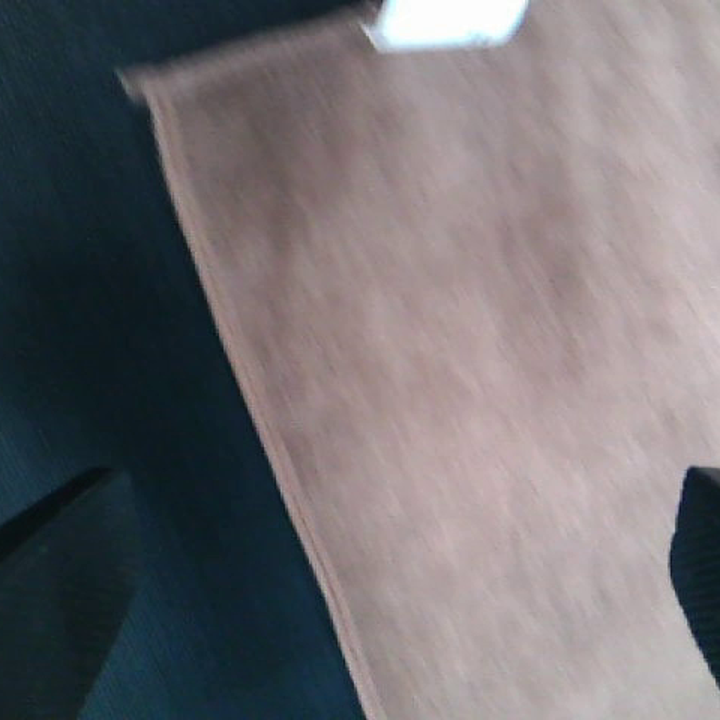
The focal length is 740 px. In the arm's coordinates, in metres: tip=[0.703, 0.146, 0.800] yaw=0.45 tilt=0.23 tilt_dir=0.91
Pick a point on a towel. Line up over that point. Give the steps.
Towel: at (530, 330)
Going straight down, the gripper lands at: (348, 387)
Error right in the image ≈ 0.047 m
Error up in the image ≈ 0.013 m
Image right, in the arm's axes = (cos(yaw), sin(yaw)) = (cos(0.45), sin(0.45)) = (0.900, 0.435)
Image up, in the arm's axes = (-sin(yaw), cos(yaw)) = (-0.435, 0.900)
Move = error right × image right + error up × image up = 0.047 × (0.900, 0.435) + 0.013 × (-0.435, 0.900) = (0.037, 0.032) m
Goal = tip + move = (0.703, 0.146) + (0.037, 0.032) = (0.740, 0.178) m
Length of the move = √(0.037² + 0.032²) = 0.049 m
Lined up before the move (within 0.02 m)? 0.049 ≥ 0.02, so no
